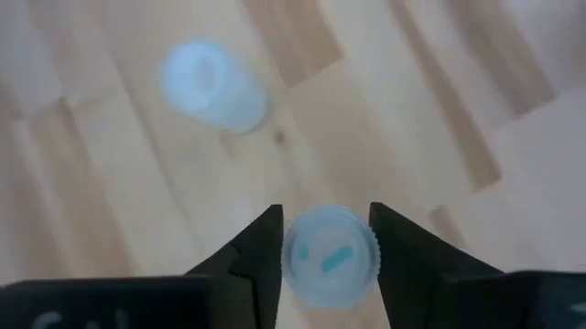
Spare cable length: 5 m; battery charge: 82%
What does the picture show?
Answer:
A dark gripper is around a round white object with a teal mark, above a wood-patterned surface where a pale, bottle-like object lies.
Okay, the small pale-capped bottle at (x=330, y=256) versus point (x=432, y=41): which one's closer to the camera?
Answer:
The small pale-capped bottle at (x=330, y=256)
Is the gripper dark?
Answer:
Yes, the gripper is dark.
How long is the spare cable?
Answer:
The spare cable is 5 m long.
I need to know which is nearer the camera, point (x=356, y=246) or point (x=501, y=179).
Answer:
Point (x=356, y=246)
